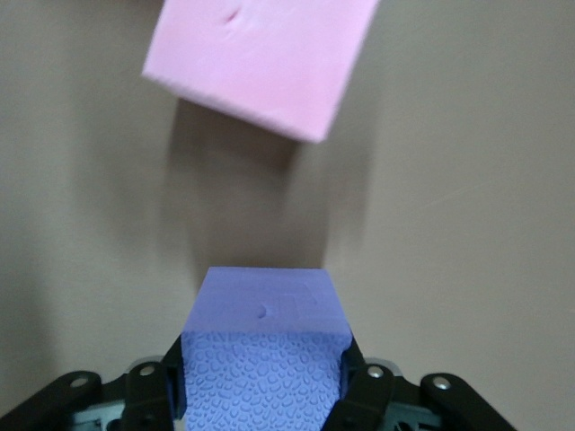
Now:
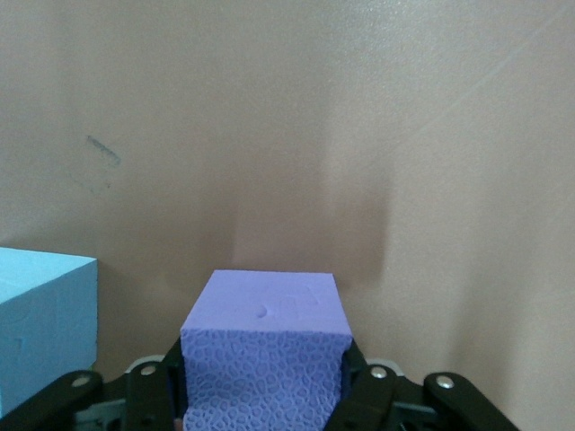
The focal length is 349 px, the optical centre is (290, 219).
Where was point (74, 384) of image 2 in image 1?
on the gripper
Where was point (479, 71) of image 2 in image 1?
out of view
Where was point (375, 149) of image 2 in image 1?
out of view
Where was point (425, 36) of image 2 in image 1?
out of view
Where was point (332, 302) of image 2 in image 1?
moved
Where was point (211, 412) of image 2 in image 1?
moved
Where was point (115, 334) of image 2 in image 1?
out of view
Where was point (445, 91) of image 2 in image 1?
out of view
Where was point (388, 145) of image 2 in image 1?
out of view
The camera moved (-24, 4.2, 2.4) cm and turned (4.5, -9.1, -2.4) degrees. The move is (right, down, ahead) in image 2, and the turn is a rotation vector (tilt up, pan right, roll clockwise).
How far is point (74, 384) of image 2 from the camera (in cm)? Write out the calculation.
In image 1: it moves with the camera, so can't triangulate
Depth by eye ~ 10.3 cm
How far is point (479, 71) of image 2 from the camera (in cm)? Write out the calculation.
In image 1: out of view, so can't triangulate
Depth by eye ~ 15.7 cm
